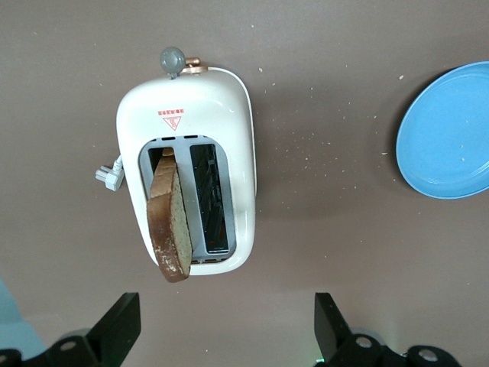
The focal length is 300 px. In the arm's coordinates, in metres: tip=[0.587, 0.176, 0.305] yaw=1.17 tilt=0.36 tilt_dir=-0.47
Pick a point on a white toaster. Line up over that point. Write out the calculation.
White toaster: pixel (221, 115)
Where the gripper would land: (239, 184)
Error right in the picture ≈ -0.014 m
Error up in the picture ≈ 0.069 m
Picture right, in the arm's axes = (cos(yaw), sin(yaw)) = (cos(1.17), sin(1.17)) = (0.390, 0.921)
Picture up, in the arm's axes = (-sin(yaw), cos(yaw)) = (-0.921, 0.390)
Move = error right × picture right + error up × picture up = -0.014 × (0.390, 0.921) + 0.069 × (-0.921, 0.390) = (-0.069, 0.014) m
New position = tip + move = (0.587, 0.176) + (-0.069, 0.014) = (0.518, 0.190) m
Length of the move = √((-0.069)² + 0.014²) = 0.070 m
Lined up already (within 0.02 m)? 0.070 ≥ 0.02, so no
